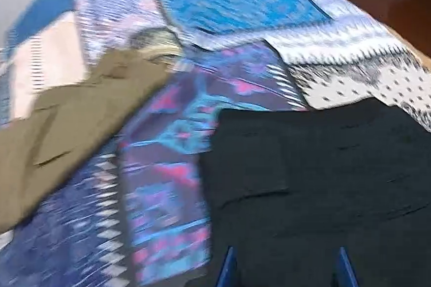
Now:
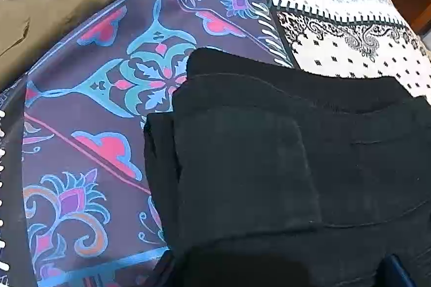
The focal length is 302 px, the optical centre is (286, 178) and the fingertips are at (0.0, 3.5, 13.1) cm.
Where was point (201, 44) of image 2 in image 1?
[235, 102]
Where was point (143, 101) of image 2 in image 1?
[199, 143]
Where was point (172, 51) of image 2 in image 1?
[215, 110]
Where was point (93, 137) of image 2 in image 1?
[169, 166]
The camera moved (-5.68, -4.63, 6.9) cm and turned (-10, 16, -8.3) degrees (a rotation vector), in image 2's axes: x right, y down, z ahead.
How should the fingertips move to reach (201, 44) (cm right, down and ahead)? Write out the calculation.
In image 1: (235, 102)
Lens distortion: too large to triangulate
Depth ≈ 18.6 cm
Right of the camera ≈ -5.8 cm
Down from the camera ≈ -9.1 cm
From the fingertips = (right, down, depth) - fingertips = (-5.8, -9.1, 18.6) - (0.0, 3.5, 13.1) = (-5.8, -12.6, 5.5) cm
If I closed now, would that point be between the fingertips? no
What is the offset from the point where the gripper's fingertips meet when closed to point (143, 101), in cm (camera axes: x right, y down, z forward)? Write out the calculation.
In image 1: (199, 143)
Lens distortion: too large to triangulate
Depth ≈ 15.2 cm
Right of the camera ≈ -8.0 cm
Down from the camera ≈ -4.3 cm
From the fingertips = (right, down, depth) - fingertips = (-8.0, -4.3, 15.2) - (0.0, 3.5, 13.1) = (-8.0, -7.8, 2.1) cm
If I closed now, would that point be between the fingertips? no
